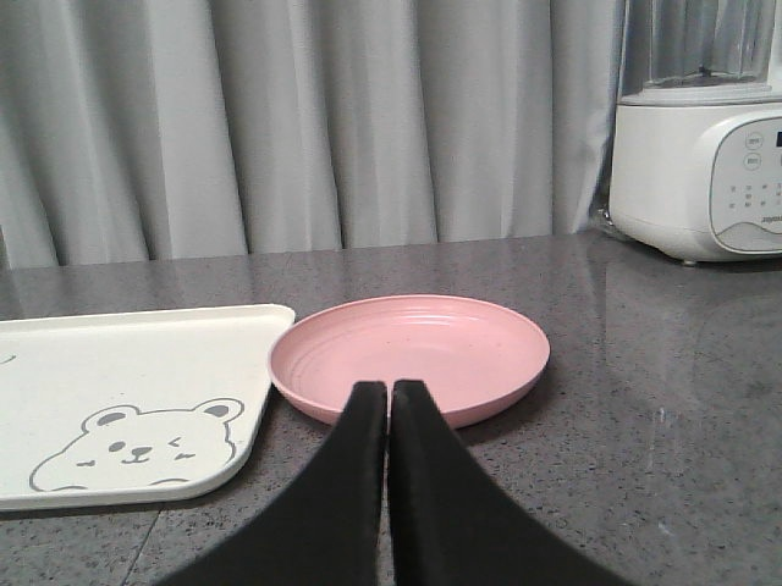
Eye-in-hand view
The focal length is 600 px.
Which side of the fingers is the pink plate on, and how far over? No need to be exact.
Right 20 mm.
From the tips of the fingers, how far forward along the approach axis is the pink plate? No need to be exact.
318 mm.
